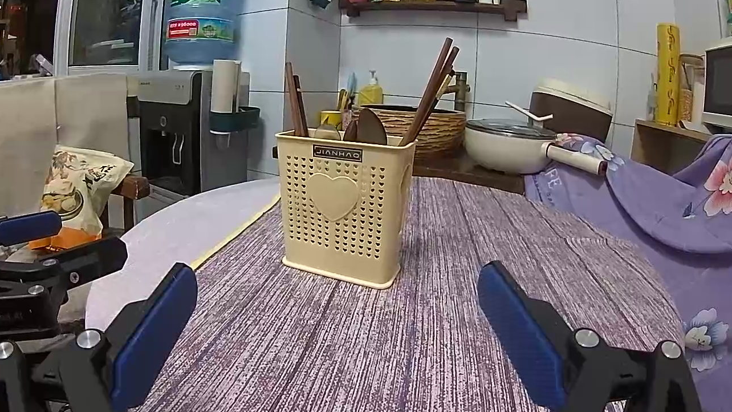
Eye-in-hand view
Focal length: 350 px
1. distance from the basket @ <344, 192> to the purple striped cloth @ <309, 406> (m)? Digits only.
0.207
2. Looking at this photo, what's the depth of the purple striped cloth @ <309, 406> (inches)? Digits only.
7.8
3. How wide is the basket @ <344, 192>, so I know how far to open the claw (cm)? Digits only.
13.7
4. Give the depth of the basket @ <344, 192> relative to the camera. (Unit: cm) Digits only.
35.2
